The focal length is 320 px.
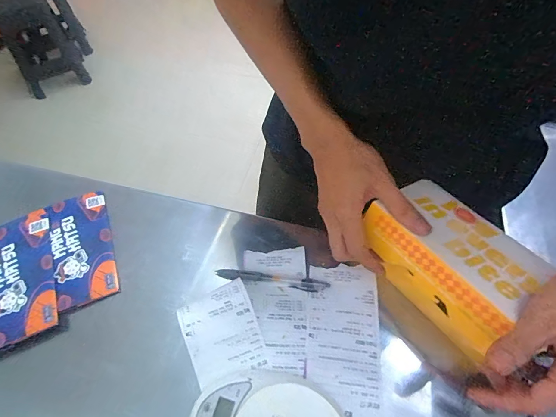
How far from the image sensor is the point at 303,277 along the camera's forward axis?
401mm

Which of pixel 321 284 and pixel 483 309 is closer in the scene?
pixel 483 309

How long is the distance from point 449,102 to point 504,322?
23.3 centimetres

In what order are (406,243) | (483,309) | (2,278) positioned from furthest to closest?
(2,278)
(406,243)
(483,309)

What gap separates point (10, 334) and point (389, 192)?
443 millimetres

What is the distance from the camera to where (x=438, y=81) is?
0.374m

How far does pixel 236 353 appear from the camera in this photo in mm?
344

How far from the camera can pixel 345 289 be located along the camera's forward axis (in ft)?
1.280

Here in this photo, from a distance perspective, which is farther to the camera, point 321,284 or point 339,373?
point 321,284

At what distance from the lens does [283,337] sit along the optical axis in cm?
35.7

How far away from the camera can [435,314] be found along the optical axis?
342 mm

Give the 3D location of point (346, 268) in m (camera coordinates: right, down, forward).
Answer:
(0.083, 0.075, 0.405)

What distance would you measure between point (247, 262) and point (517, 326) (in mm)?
269

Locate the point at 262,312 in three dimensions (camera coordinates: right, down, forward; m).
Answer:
(-0.019, 0.120, 0.370)

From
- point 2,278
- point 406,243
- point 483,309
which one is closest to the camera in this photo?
point 483,309

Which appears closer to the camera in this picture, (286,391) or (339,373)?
(286,391)

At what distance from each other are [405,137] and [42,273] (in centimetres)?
48.4

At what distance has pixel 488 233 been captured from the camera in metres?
0.340

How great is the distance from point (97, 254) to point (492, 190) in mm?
493

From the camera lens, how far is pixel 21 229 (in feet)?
1.369

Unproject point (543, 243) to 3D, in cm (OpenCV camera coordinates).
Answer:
(39.9, 5.2, 51.9)

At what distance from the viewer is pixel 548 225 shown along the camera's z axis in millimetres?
523

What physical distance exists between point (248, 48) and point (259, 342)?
0.344 metres
